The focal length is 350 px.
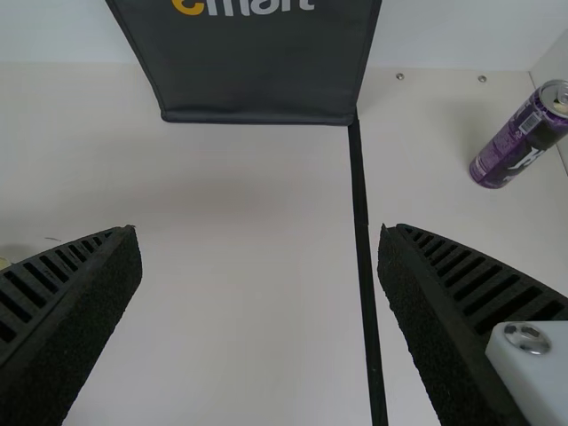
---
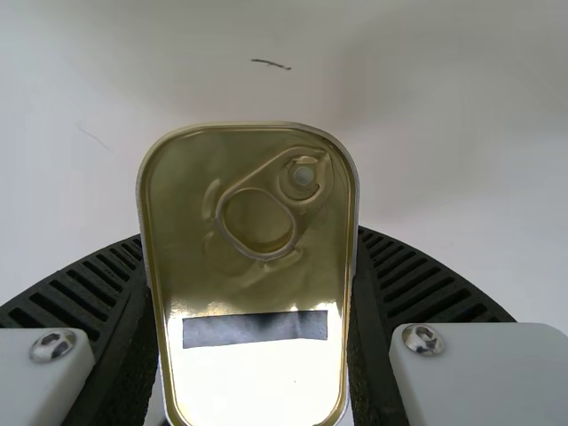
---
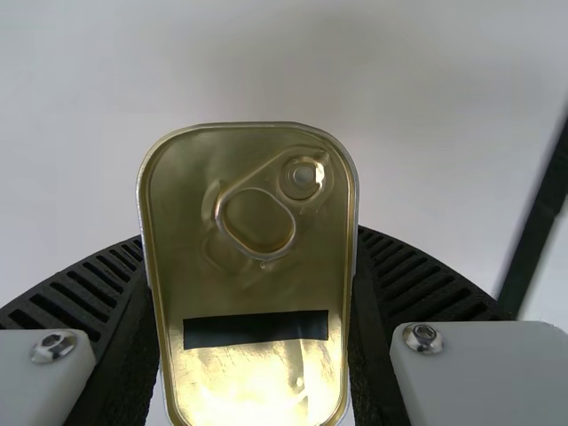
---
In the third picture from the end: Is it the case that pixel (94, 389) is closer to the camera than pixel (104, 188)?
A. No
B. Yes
B

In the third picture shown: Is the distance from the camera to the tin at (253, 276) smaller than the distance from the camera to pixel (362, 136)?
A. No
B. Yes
B

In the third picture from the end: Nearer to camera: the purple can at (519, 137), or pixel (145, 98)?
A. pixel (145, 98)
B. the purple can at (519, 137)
B

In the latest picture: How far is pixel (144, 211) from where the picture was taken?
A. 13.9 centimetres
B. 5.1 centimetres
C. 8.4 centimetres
C

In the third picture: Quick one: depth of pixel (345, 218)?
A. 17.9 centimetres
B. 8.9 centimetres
B

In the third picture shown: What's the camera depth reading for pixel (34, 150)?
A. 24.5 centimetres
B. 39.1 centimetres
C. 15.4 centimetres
A

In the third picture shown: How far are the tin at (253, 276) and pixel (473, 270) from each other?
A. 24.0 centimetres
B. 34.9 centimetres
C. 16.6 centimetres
C

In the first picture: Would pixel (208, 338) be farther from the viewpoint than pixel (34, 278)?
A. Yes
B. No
A

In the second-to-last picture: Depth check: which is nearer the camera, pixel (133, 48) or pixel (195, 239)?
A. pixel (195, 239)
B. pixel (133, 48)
A

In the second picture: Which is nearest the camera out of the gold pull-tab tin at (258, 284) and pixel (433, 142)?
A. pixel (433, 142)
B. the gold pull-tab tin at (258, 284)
B

